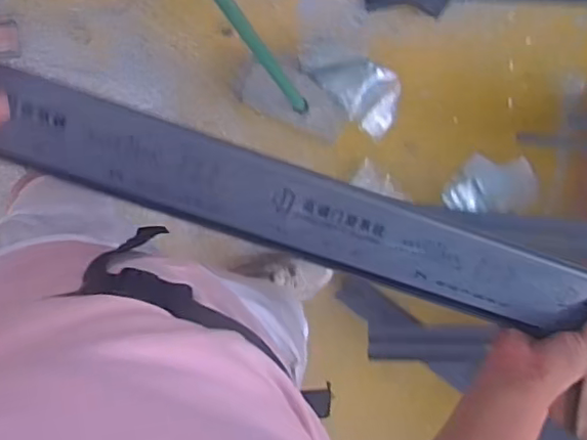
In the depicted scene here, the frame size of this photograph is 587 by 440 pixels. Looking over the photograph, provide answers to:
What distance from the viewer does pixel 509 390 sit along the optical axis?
0.61 meters

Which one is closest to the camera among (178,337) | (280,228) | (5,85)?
(178,337)

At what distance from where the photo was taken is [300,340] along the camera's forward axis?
826 millimetres

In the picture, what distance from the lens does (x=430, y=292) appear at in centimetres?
64.6

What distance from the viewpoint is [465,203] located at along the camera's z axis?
1.51 meters

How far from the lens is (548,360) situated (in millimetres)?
638

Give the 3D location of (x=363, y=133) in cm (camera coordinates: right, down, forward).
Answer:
(15.1, -19.8, 144.2)

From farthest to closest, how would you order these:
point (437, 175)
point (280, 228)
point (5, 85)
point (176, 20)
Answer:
1. point (437, 175)
2. point (176, 20)
3. point (280, 228)
4. point (5, 85)

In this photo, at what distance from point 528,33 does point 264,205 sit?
3.562 ft

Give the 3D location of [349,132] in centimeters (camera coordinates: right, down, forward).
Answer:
(12.0, -19.8, 142.3)

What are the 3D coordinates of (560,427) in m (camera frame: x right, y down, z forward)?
(0.537, 0.423, 1.397)

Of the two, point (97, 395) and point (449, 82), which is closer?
point (97, 395)

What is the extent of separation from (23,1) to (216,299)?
120.1 cm

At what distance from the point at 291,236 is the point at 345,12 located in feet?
3.31

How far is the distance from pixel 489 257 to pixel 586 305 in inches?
4.69

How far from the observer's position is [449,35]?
1.47 m

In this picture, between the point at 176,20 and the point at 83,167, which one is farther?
the point at 176,20

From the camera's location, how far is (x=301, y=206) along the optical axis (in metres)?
0.58

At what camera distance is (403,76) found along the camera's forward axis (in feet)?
4.99

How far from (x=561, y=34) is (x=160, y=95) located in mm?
893

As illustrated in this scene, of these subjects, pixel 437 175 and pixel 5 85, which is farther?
pixel 437 175

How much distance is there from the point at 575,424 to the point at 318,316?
0.56 metres

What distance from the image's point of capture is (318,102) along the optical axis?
139.3 cm
